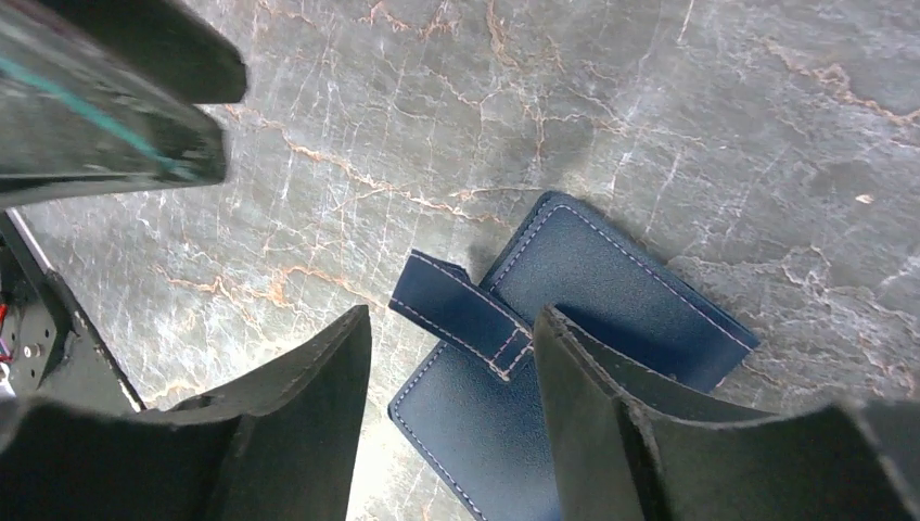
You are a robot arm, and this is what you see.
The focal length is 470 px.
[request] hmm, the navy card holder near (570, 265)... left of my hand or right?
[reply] right
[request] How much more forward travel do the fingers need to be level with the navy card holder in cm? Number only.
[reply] 1.3
